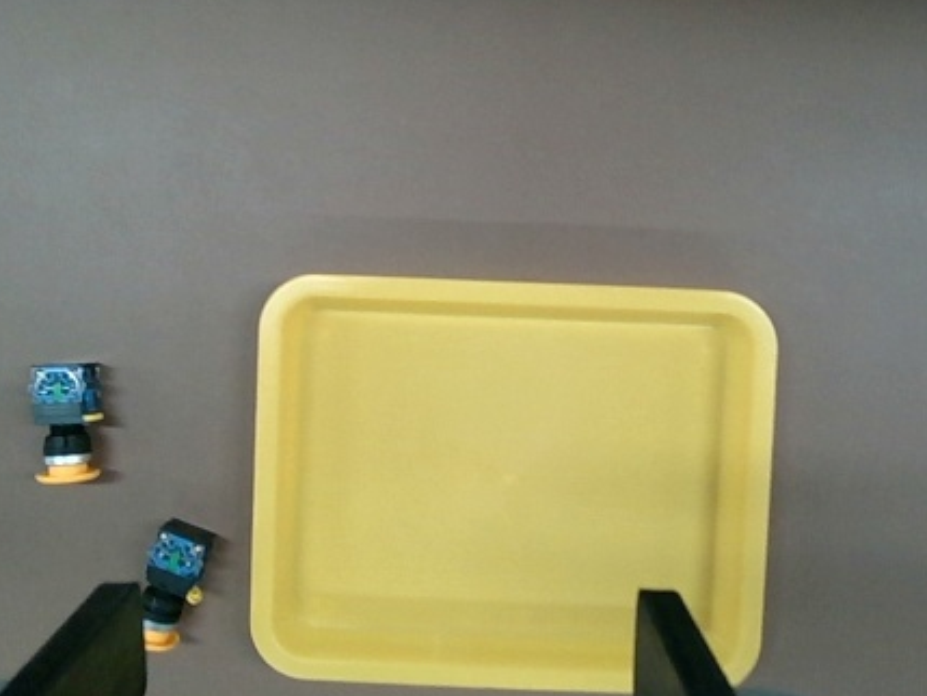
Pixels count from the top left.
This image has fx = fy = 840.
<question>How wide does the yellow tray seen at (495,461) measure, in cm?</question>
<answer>I'd estimate 33.3 cm.</answer>
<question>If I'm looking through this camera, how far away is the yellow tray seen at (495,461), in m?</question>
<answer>0.568 m.</answer>
